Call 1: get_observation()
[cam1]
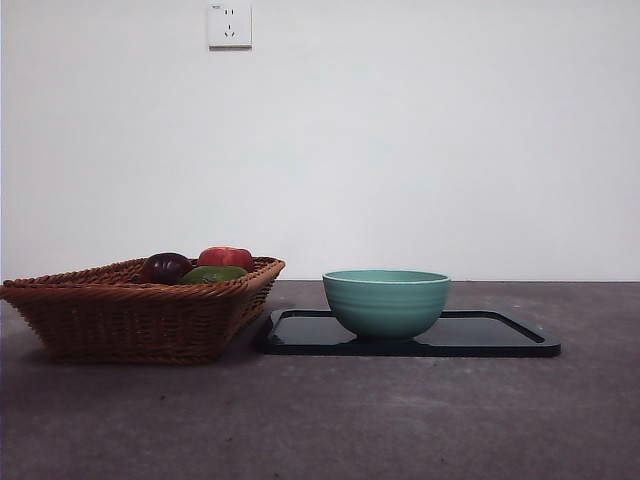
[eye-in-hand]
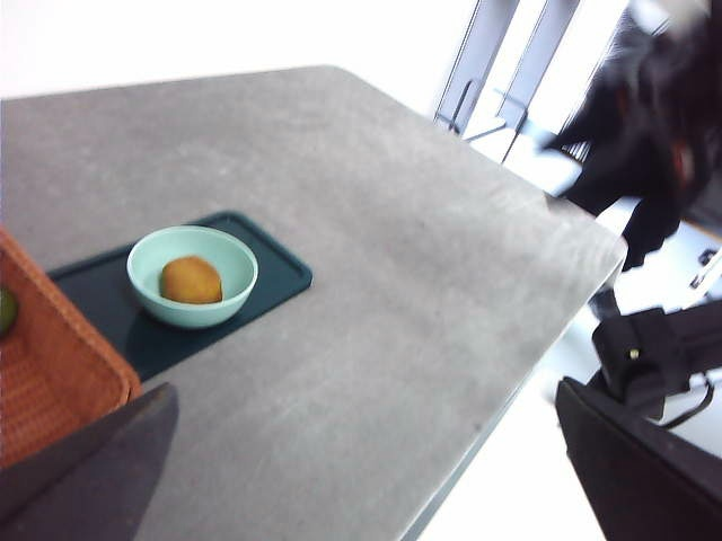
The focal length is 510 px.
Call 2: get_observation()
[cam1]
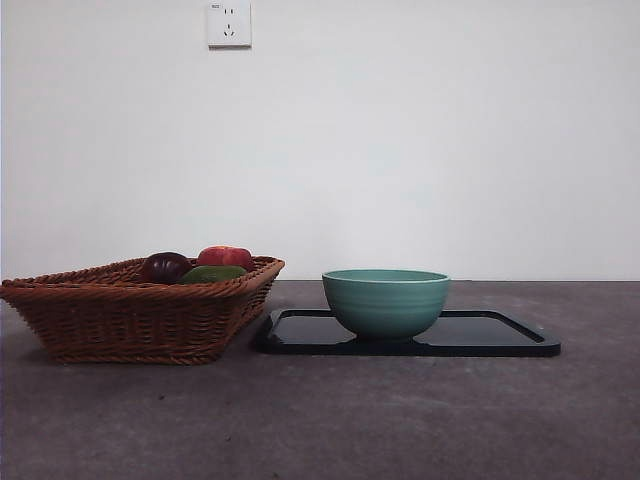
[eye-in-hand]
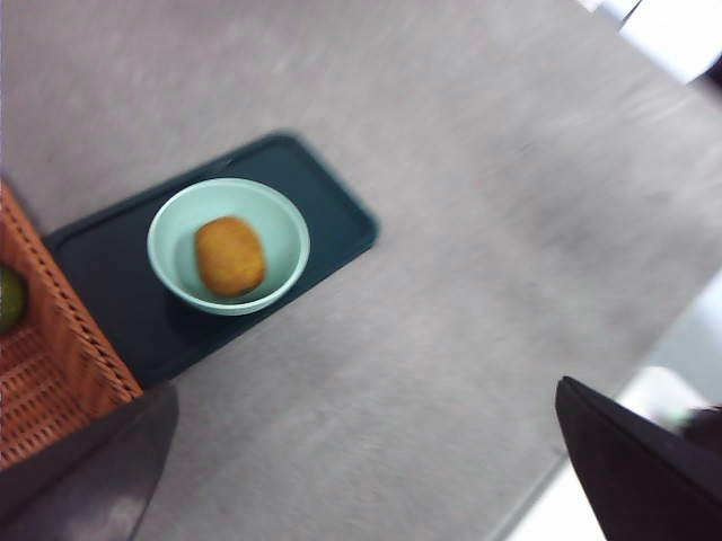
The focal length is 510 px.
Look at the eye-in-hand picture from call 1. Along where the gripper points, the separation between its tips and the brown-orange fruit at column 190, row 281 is 36 cm.
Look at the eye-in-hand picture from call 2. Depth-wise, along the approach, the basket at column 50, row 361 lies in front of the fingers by 23 cm.
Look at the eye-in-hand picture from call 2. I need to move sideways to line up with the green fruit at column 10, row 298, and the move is 25 cm left.
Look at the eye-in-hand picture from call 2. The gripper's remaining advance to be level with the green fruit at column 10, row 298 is 22 cm.
